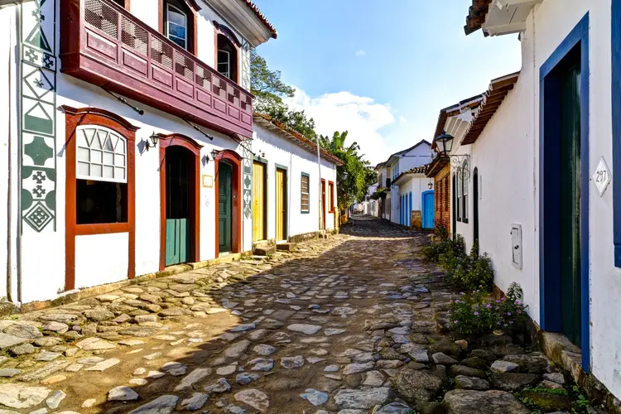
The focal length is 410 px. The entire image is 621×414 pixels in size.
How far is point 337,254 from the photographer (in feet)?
40.3

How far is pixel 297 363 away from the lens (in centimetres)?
371

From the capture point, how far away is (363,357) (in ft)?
12.4

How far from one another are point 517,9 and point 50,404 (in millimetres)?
5072

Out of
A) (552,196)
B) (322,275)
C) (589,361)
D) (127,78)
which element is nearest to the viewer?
(589,361)

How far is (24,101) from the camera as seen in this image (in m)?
4.79

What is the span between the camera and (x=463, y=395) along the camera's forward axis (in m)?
2.70

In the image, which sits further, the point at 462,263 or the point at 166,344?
the point at 462,263

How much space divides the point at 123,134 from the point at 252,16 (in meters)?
4.96

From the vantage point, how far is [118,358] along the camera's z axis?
3.83 meters

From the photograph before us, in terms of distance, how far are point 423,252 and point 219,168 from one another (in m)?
5.66

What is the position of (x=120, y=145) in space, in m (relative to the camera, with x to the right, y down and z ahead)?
(-2.98, -0.97, 6.35)

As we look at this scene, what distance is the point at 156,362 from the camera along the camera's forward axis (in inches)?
147

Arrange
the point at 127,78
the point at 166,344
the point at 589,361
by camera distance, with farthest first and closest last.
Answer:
the point at 127,78, the point at 166,344, the point at 589,361

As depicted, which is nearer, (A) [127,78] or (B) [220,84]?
(A) [127,78]

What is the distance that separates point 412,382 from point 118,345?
3.00 metres

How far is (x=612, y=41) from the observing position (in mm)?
2211

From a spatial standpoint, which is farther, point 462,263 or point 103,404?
point 462,263

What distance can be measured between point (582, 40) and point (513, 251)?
97.9 inches

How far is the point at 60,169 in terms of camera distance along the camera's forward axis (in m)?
5.27

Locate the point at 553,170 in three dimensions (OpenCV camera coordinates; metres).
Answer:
(2.02, -0.31, 3.37)

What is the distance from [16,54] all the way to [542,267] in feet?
19.7

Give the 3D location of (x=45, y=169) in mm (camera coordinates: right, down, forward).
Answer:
(-3293, -467, 5031)
